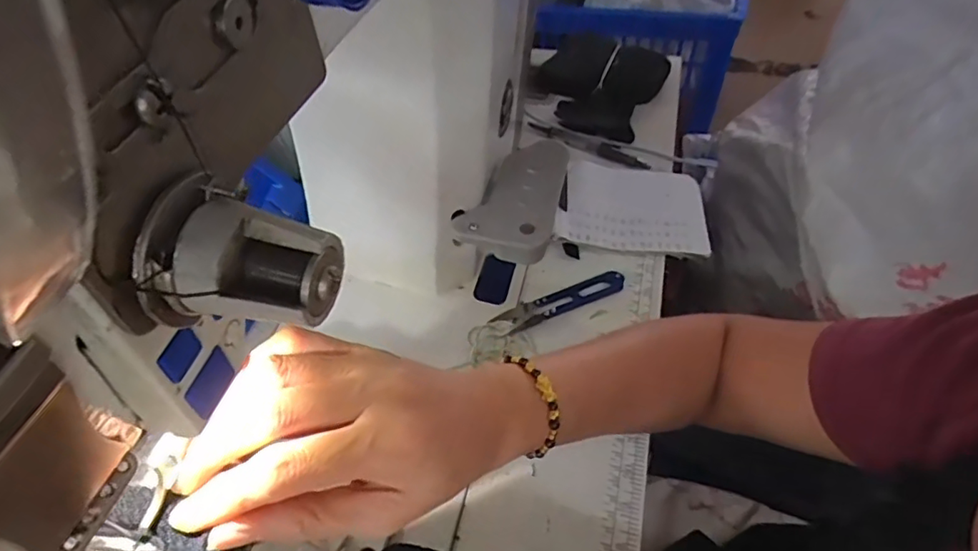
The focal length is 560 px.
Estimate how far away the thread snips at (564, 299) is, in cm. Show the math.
Edges: (489, 322), (617, 272)
True size ≈ 11.6 cm
Size in the image = sqrt((617 - 489)^2 + (322 - 272)^2) = 137 px
Distance from the camera = focal length * true size / size in the image = 560 * 11.6 / 137 = 47.4 cm
